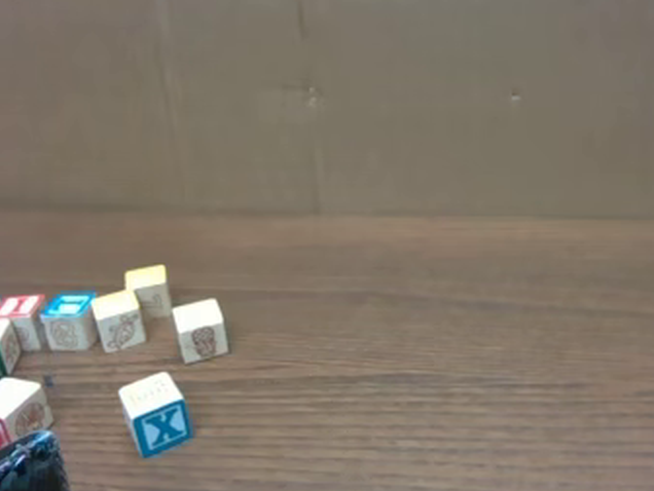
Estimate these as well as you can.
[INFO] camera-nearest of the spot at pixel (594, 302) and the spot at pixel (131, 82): spot at pixel (594, 302)
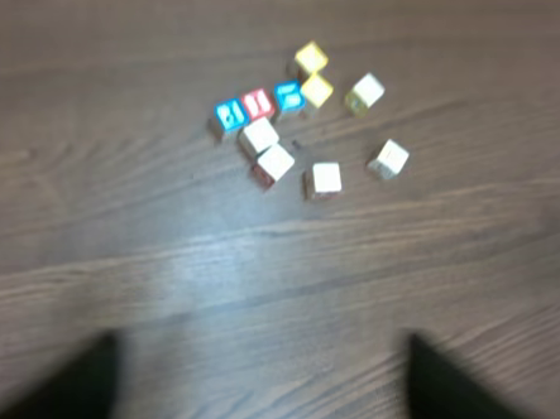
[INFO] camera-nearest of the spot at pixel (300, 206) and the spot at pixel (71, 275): spot at pixel (71, 275)
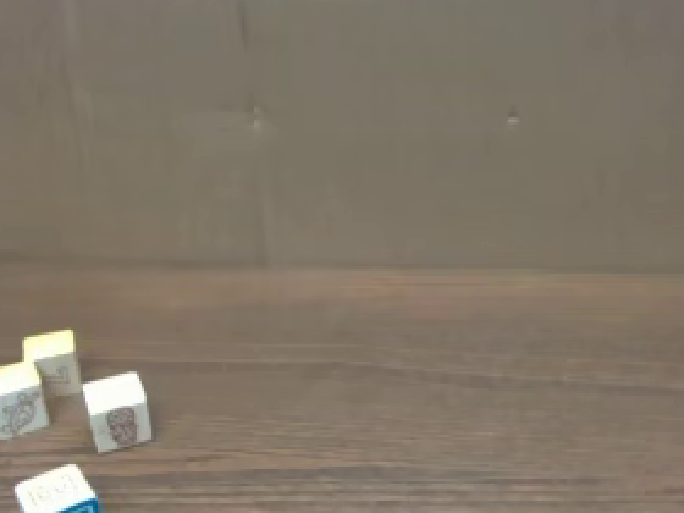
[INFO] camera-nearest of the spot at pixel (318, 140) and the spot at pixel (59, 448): spot at pixel (59, 448)
